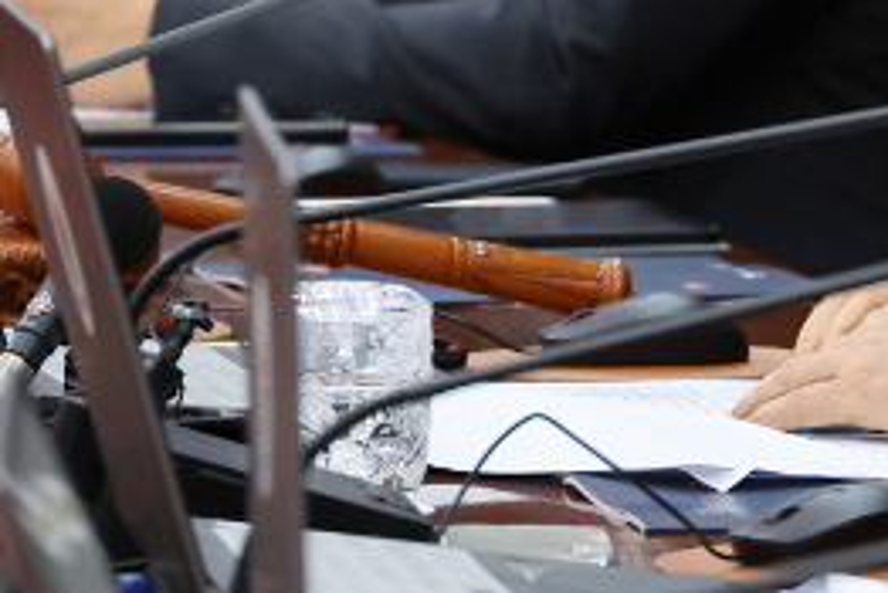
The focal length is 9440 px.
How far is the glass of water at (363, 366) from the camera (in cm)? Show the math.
Edges: (365, 280), (365, 481)
Actual size ≈ 8.3 cm
Apparent size = 481 - 280 = 201 px
Distance from the camera = focal length × actual size / apparent size = 9440 × 8.3 / 201 = 389.8 cm
